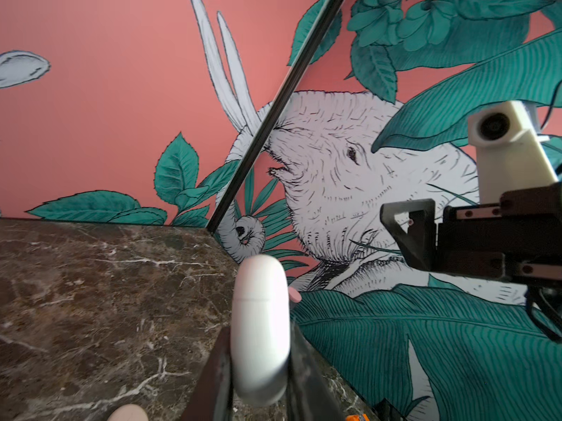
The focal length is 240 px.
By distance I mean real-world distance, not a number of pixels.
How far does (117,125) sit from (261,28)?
46.8 cm

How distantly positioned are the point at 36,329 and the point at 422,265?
0.478 metres

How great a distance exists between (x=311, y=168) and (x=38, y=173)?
692mm

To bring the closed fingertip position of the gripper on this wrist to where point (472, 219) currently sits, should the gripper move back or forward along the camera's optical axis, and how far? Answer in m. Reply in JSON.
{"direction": "forward", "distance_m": 0.144}

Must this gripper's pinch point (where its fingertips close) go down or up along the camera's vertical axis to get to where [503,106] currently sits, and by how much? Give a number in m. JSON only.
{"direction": "up", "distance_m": 0.129}

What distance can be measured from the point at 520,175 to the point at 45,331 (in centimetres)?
55.8

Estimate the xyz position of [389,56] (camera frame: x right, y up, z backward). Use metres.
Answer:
(0.313, 0.424, -0.715)

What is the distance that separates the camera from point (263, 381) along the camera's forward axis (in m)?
0.072

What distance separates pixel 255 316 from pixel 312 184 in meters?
0.727

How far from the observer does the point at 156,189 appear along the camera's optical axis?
2.170ft

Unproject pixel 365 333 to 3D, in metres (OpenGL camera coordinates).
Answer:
(0.228, -0.313, -0.685)

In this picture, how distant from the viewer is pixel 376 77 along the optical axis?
0.725 metres

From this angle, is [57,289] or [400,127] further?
[400,127]

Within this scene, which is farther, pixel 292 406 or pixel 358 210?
pixel 358 210

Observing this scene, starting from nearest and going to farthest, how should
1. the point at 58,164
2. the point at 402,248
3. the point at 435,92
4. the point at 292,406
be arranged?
the point at 292,406 < the point at 402,248 < the point at 58,164 < the point at 435,92

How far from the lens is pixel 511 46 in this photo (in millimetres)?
596

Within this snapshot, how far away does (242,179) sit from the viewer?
0.904 m

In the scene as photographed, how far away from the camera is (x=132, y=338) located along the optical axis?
0.368 m

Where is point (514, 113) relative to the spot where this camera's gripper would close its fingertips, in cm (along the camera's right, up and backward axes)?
(19.9, 12.2, -11.5)

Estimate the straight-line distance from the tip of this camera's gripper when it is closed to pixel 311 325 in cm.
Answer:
71.9

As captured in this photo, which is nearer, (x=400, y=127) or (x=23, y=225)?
(x=23, y=225)

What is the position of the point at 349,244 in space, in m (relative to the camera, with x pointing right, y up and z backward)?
(0.198, -0.091, -0.721)

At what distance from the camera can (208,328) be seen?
0.484 metres

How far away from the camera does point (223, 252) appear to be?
0.786 m

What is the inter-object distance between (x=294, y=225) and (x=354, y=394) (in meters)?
0.439

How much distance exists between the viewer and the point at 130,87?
0.480 metres

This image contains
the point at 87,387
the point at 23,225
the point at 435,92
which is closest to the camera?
the point at 87,387
